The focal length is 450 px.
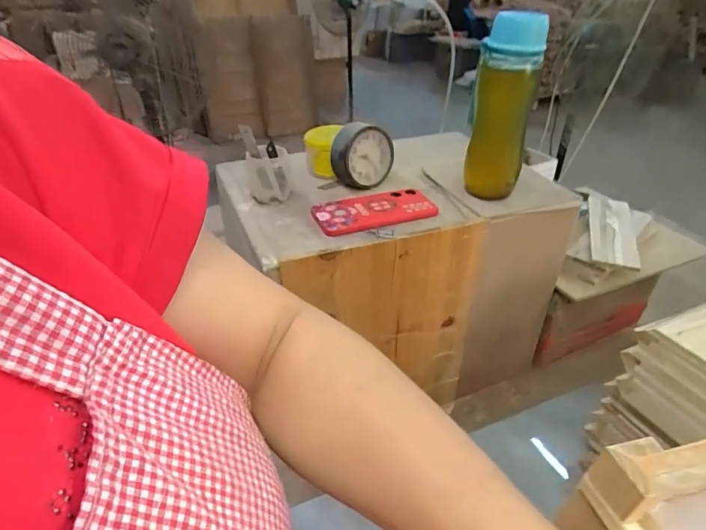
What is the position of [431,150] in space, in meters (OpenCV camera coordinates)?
(0.141, -0.206, 0.810)

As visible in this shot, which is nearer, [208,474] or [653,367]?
[208,474]

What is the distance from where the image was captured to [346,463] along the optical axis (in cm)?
22.0

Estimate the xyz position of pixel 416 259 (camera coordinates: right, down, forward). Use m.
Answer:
(0.082, -0.008, 0.581)

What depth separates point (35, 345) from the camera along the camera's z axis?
0.500ft

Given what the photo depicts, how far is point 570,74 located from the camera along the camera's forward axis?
5.924ft

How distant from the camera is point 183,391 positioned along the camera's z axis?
19.2cm

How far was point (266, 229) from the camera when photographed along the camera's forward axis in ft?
1.914

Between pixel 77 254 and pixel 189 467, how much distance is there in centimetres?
9.2

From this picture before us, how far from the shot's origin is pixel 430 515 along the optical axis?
7.63 inches

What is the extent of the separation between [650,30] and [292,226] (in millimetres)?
1902

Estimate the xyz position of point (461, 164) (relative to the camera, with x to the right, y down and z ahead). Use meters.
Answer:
(0.172, -0.160, 0.712)

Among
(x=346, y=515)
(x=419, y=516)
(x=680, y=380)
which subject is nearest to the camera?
(x=419, y=516)

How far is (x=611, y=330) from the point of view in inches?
36.90

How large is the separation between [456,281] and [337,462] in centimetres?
44.5

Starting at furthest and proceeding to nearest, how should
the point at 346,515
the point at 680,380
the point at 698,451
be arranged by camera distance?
the point at 346,515 > the point at 680,380 > the point at 698,451

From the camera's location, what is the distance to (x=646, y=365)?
543mm

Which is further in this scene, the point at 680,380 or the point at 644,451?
the point at 680,380

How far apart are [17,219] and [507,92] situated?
22.11 inches

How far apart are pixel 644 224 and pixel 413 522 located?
0.887m

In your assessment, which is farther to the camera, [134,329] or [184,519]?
[134,329]

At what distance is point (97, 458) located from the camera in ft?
0.472

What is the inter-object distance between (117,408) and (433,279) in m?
0.491
